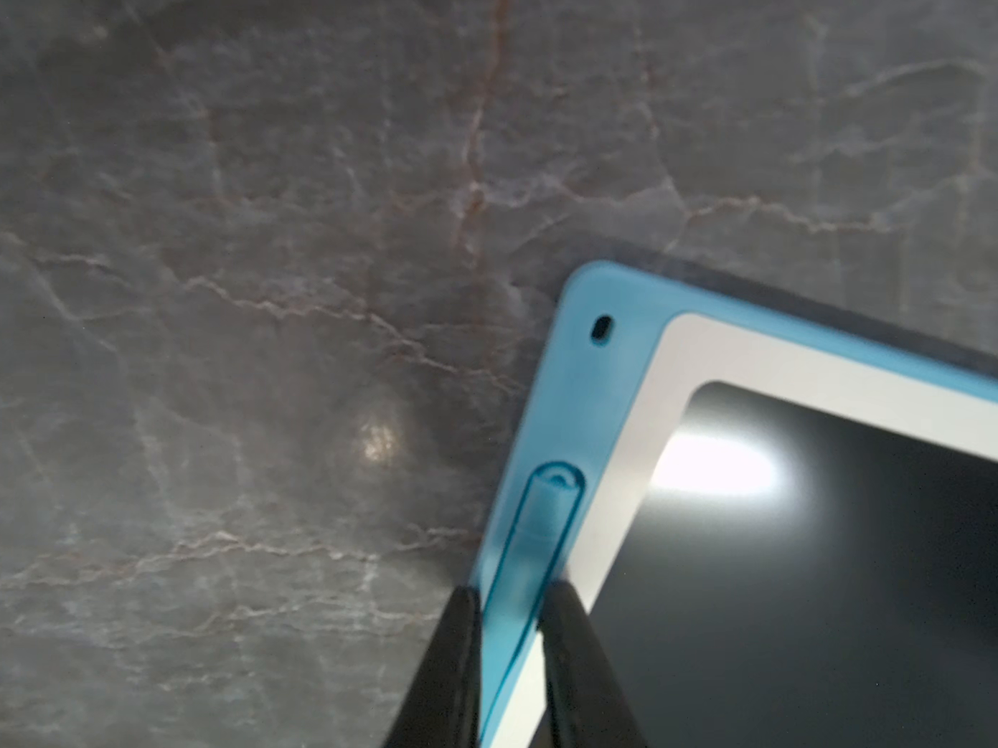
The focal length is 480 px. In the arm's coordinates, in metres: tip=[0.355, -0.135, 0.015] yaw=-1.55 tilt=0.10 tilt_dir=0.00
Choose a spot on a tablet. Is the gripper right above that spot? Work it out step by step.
Tablet: pixel (866, 546)
Where the gripper would land: (498, 610)
Gap right in the image ≈ 0.066 m
Gap up in the image ≈ 0.018 m
Image right, in the arm's axes = (cos(yaw), sin(yaw)) = (cos(-1.55), sin(-1.55)) = (0.021, -1.000)
Image up, in the arm's axes = (-sin(yaw), cos(yaw)) = (1.000, 0.021)
Move = gap right × image right + gap up × image up = 0.066 × (0.021, -1.000) + 0.018 × (1.000, 0.021) = (0.019, -0.066) m
Target = tip + move = (0.355, -0.135) + (0.019, -0.066) = (0.374, -0.201) m
Distance to move = √(0.019² + (-0.066)²) = 0.069 m
Lined up (within 0.02 m)? 0.069 ≥ 0.02, so no
